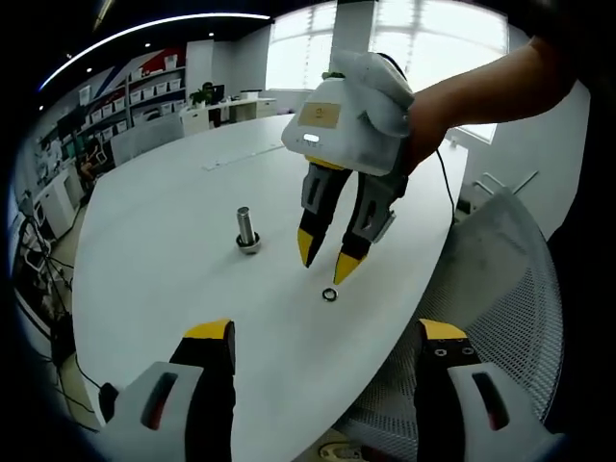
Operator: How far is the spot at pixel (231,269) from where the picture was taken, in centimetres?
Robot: 25.2
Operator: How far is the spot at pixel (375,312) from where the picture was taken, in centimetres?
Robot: 22.5
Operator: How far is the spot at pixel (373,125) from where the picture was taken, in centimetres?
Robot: 8.9
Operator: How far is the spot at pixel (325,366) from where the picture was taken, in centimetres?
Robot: 17.3
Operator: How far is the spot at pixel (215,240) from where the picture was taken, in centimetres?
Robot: 28.9
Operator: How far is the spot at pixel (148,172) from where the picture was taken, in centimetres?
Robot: 48.1
